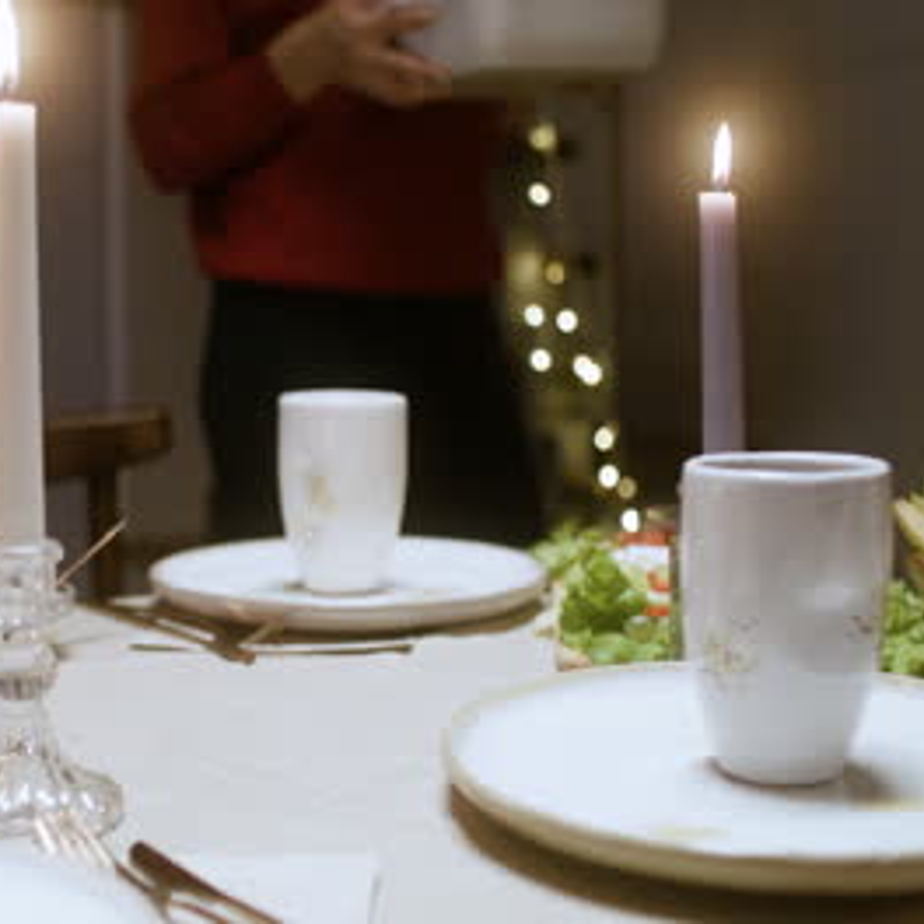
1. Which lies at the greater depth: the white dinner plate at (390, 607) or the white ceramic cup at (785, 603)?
the white dinner plate
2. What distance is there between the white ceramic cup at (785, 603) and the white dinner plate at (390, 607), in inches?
16.1 in
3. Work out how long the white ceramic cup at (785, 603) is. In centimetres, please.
13.7 cm
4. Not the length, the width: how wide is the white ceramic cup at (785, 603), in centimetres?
8.3 cm
